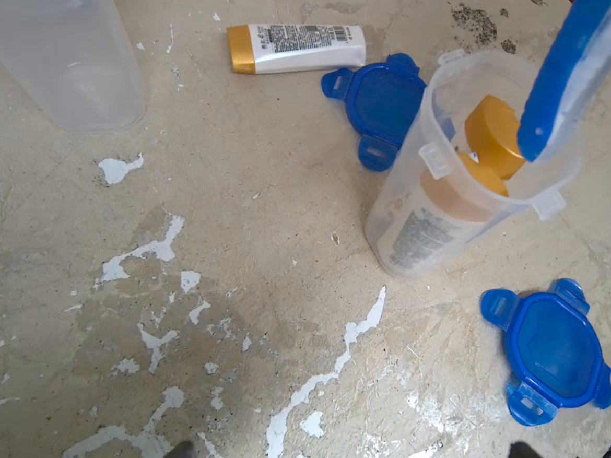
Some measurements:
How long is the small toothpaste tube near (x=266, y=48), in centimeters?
11.6
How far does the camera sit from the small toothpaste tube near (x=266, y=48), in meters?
0.292
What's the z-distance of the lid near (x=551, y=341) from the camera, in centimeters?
28.6
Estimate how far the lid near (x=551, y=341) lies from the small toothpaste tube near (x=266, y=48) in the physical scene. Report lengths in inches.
12.8
